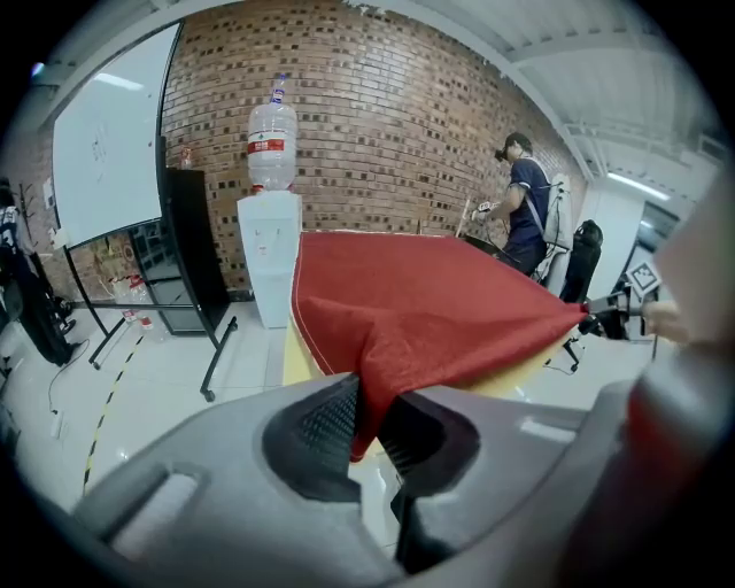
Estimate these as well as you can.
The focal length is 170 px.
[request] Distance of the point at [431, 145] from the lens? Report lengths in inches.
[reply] roughly 42.3 in
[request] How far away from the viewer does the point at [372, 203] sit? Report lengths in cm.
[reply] roughly 123.1 cm
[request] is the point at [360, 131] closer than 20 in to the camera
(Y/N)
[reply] N
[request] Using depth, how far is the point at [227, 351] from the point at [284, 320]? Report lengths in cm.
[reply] roughly 43.0 cm
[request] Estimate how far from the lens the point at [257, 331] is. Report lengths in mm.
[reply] roughly 1107 mm
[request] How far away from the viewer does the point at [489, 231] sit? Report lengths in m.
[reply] roughly 1.696 m
